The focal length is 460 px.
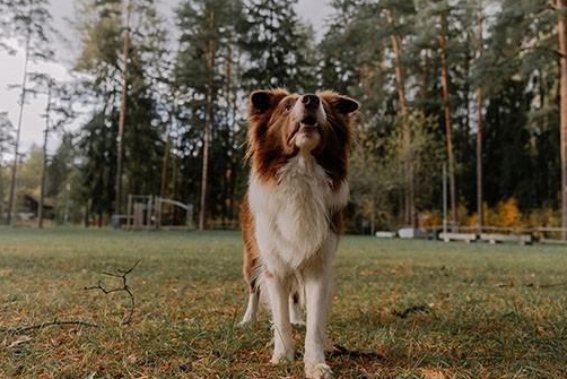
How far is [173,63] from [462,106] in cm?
1975

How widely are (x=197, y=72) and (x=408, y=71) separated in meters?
13.0

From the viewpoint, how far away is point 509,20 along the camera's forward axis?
18103 mm

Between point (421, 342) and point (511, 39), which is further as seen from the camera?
point (511, 39)

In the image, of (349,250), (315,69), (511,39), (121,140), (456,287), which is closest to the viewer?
(456,287)

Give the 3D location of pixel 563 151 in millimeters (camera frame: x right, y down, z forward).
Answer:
(11273, -1549, 18206)

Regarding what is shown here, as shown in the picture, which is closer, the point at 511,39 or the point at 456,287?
the point at 456,287

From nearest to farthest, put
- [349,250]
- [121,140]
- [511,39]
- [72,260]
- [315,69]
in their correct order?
[72,260], [349,250], [511,39], [121,140], [315,69]

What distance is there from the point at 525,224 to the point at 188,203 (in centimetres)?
2343

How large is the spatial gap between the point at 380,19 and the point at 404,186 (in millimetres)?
9740

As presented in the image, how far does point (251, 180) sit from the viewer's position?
2.83 meters

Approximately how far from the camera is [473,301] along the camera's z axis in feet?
13.6

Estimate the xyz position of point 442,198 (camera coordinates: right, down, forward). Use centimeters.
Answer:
(1039, 59, 2986)

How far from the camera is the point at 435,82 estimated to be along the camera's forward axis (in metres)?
29.8

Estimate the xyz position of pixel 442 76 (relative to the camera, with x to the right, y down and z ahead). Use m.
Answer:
(9.85, -7.01, 28.25)

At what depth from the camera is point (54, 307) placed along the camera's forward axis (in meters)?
3.61

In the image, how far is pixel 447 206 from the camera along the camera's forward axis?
29.9 metres

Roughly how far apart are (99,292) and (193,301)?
1007mm

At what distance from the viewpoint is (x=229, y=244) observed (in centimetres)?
1317

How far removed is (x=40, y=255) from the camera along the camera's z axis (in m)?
8.08

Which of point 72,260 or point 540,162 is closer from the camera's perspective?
point 72,260

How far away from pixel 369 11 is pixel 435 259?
21.6 m

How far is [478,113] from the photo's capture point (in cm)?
2627
